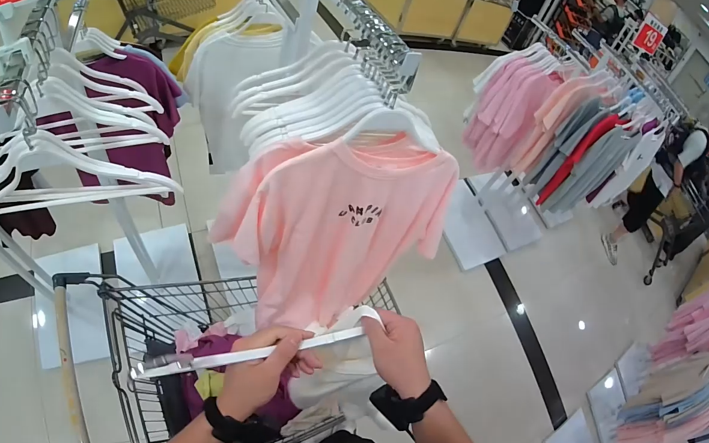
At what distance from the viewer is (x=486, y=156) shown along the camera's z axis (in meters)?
1.807

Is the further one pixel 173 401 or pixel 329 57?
pixel 173 401

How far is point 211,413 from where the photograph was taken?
37.3cm

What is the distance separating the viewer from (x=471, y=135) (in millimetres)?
1853

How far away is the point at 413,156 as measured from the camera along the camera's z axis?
0.660 m

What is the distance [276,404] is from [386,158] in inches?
24.77

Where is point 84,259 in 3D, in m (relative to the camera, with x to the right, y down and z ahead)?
(-1.273, 0.179, 1.410)

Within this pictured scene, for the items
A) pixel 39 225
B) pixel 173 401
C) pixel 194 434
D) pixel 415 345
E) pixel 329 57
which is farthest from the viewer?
pixel 39 225

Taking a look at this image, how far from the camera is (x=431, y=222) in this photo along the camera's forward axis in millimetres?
837

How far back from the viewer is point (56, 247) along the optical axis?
1.412 m

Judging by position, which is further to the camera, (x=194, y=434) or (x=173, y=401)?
(x=173, y=401)

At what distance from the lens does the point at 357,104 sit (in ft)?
1.849

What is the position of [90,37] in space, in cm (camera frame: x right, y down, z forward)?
(-67.3, -50.0, 69.9)

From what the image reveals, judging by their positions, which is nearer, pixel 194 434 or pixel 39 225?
pixel 194 434

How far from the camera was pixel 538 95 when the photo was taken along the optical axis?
1.461m

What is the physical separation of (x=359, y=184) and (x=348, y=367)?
0.316 metres

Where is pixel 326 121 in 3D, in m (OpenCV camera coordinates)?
(-0.041, -0.158, 0.568)

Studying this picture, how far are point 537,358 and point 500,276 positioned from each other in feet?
1.925

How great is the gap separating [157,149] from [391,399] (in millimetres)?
1041

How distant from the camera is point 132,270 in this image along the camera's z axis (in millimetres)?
1486

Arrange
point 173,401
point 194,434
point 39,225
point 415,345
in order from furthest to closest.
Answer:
point 39,225
point 173,401
point 415,345
point 194,434

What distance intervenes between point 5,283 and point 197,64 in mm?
1220

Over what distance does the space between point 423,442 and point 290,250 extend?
0.461 metres
